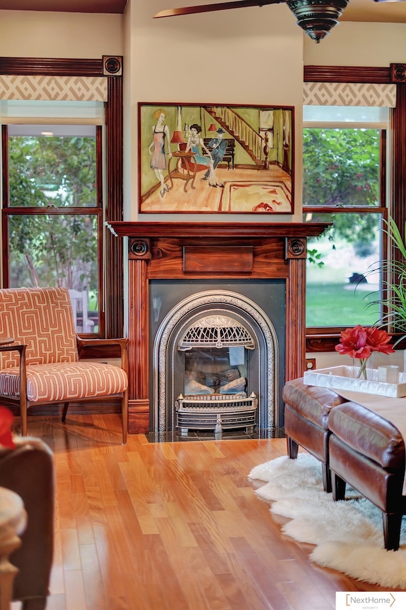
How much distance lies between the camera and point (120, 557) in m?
2.90

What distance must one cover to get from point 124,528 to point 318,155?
3.69 meters

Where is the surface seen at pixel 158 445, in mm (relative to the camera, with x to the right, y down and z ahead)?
(-285, 909, 4719)

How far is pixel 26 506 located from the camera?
5.62 ft

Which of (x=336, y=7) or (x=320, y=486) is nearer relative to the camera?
(x=336, y=7)

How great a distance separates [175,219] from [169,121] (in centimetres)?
68

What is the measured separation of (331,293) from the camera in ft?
19.7

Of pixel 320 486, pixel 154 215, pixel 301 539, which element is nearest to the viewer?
pixel 301 539

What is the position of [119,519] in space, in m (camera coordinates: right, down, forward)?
(-0.38, 0.98, 3.34)

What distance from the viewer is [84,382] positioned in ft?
14.9

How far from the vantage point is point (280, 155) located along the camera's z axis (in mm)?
5211

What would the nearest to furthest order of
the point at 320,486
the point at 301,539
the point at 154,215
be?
the point at 301,539, the point at 320,486, the point at 154,215

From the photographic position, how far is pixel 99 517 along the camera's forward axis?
336 cm

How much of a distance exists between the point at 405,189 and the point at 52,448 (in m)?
3.45

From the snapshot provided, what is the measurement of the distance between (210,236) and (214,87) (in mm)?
1059

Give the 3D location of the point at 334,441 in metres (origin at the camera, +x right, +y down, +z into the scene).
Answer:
(0.61, 0.63, 3.36)

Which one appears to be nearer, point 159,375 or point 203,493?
point 203,493

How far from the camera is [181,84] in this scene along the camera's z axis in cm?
507

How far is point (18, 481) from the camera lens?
5.60 feet

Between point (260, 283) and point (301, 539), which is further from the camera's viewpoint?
point (260, 283)

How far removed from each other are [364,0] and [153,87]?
1.63m

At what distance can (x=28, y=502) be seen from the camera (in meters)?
1.72

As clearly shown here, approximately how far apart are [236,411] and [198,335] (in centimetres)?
59
